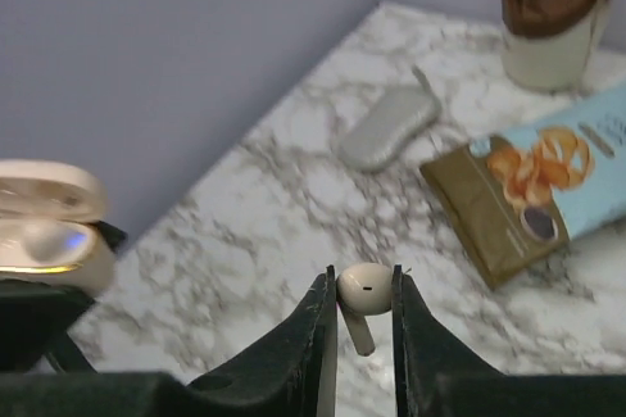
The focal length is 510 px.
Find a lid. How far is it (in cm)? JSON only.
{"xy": [13, 187], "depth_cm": 17.4}
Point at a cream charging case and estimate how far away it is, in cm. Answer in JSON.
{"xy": [35, 238], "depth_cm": 17.1}
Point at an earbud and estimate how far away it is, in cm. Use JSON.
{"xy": [363, 284], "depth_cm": 13.8}
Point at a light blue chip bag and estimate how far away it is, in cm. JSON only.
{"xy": [529, 187], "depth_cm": 52.7}
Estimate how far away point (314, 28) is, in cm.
83.1
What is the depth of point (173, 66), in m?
0.68
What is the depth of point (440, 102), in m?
0.69
